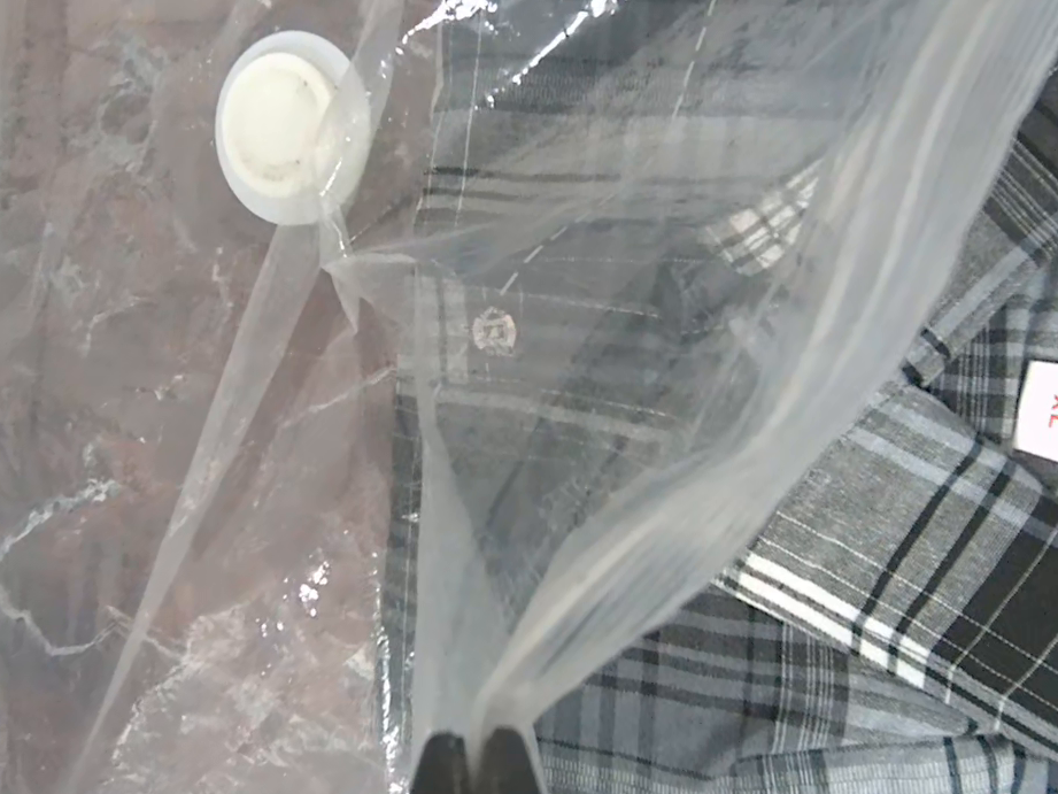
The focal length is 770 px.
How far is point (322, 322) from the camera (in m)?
0.243
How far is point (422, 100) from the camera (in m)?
0.223
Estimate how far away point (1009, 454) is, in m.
0.181
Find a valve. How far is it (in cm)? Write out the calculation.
Position in the image: (292, 129)
Edge pixels: (269, 222), (316, 35)
Size in the image = sqrt((316 - 269)**2 + (222 - 35)**2) = 193 px
Real size ~ 5.8 cm
Depth = focal length * real size / size in the image = 770 * 5.8 / 193 = 23.1 cm
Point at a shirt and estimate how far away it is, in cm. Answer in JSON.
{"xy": [936, 581], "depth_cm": 18.0}
